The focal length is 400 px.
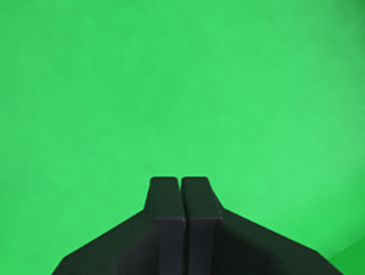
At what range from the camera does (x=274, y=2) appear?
0.588 ft

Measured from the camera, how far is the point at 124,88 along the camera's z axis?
7.10 inches

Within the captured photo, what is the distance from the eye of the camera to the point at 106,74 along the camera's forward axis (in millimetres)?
177

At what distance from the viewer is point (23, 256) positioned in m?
0.198

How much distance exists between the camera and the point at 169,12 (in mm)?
173

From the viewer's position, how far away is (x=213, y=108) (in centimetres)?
19.0

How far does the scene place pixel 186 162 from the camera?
0.196 meters

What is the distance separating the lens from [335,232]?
0.225 m
